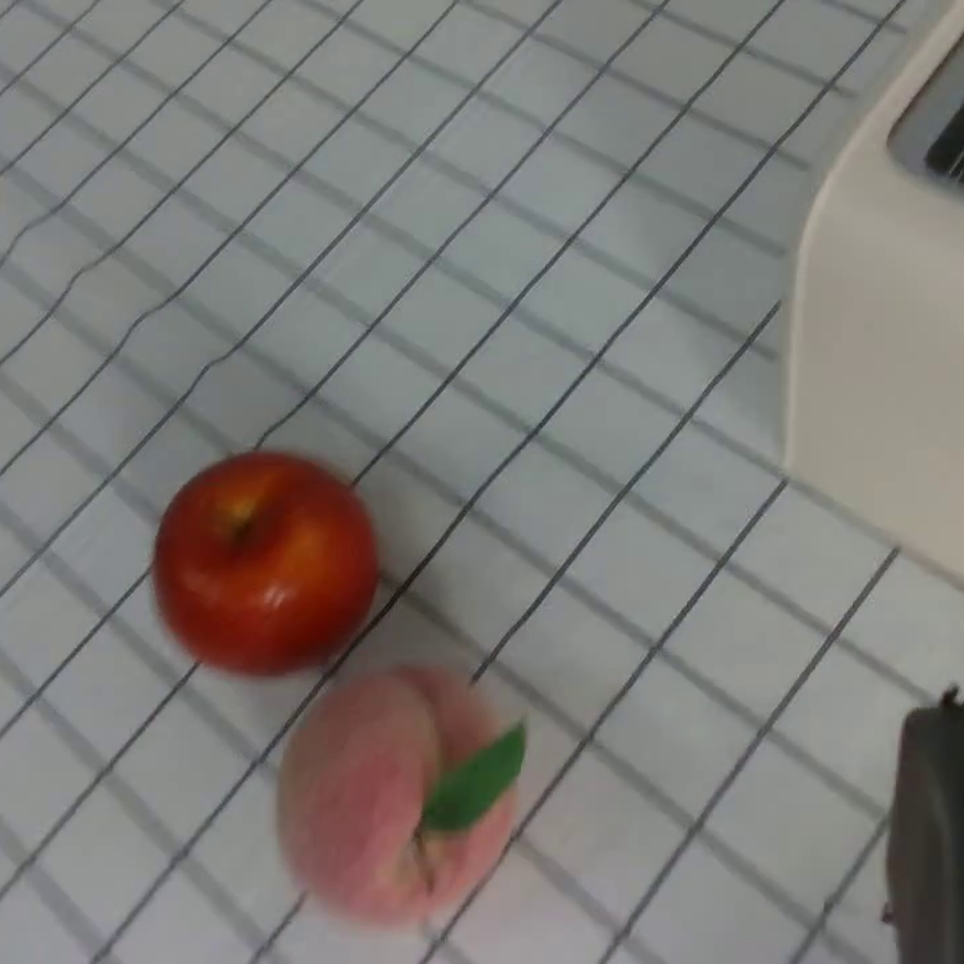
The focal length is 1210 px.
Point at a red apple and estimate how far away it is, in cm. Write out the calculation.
Position in the image: (264, 544)
Opposite edges: (153, 563), (376, 563)
Size in pixels = 376 - 153 = 223 px
Real size: about 8.1 cm
Depth = focal length * real size / size in pixels = 1210 * 8.1 / 223 = 44.0 cm
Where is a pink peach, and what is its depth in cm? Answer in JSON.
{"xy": [400, 725], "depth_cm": 39.2}
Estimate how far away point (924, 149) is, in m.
0.330
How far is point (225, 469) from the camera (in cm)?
45.3
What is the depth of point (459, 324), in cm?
54.9
